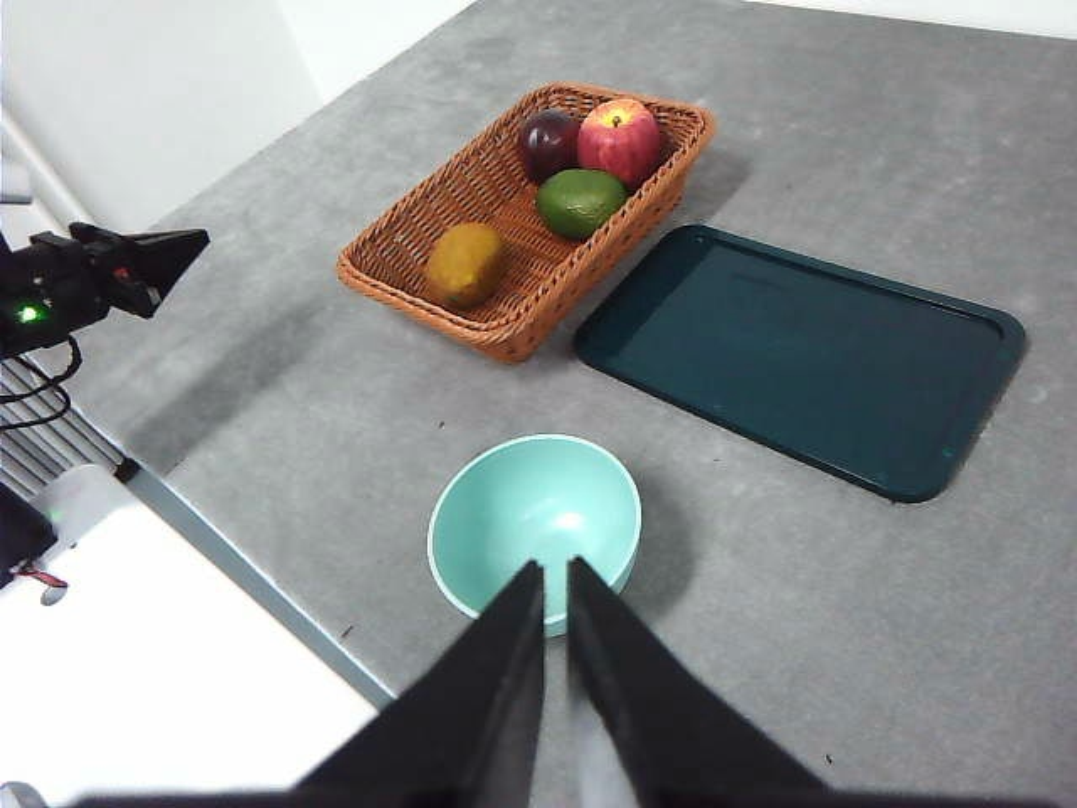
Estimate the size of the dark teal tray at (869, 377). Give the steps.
Actual size: about 26.5 cm
Edge pixels: (635, 271), (981, 420)
Size in the image = sqrt((981 - 635)^2 + (420 - 271)^2) = 377 px
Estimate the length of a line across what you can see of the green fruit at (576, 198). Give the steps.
Actual size: about 6.1 cm
Edge pixels: (549, 227), (604, 171)
Size in the image = sqrt((604 - 549)^2 + (227 - 171)^2) = 78 px
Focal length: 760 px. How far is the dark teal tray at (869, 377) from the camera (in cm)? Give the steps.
Depth = focal length * actual size / size in the image = 760 * 26.5 / 377 = 53.4 cm
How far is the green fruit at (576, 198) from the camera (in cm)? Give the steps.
Depth = focal length * actual size / size in the image = 760 * 6.1 / 78 = 59.4 cm
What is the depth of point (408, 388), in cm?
57.9
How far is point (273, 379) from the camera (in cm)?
61.7
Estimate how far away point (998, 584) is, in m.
0.39
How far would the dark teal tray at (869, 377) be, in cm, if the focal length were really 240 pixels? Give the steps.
Depth = focal length * actual size / size in the image = 240 * 26.5 / 377 = 16.9 cm
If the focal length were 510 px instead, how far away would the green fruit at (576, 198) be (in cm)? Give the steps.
Depth = focal length * actual size / size in the image = 510 * 6.1 / 78 = 39.9 cm
